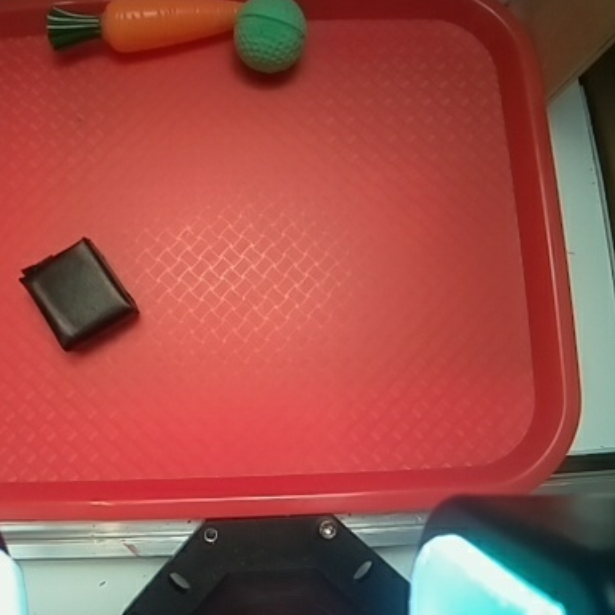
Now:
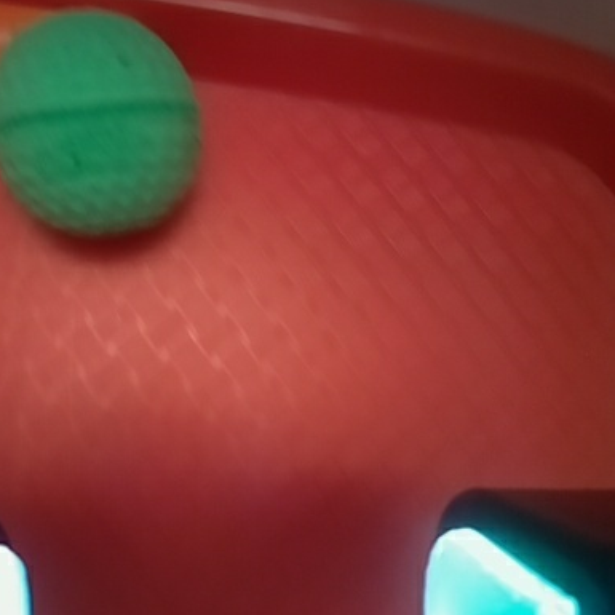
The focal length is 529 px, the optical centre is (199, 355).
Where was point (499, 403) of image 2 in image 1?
[441, 123]
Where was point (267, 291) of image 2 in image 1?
[335, 93]
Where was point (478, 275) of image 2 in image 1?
[421, 75]
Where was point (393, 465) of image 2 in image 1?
[400, 151]
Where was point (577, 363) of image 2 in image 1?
[474, 103]
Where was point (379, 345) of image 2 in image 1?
[384, 107]
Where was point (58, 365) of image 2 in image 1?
[259, 130]
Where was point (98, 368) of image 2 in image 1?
[274, 129]
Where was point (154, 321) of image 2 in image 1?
[293, 110]
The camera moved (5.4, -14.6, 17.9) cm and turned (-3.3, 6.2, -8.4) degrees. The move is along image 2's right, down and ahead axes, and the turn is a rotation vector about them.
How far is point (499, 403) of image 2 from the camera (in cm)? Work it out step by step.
Same point in image 1: (441, 123)
Lens distortion: too large to triangulate
Depth ≈ 12.8 cm
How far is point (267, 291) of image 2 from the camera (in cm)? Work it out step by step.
Same point in image 1: (335, 93)
Lens distortion: too large to triangulate
Depth ≈ 12.4 cm
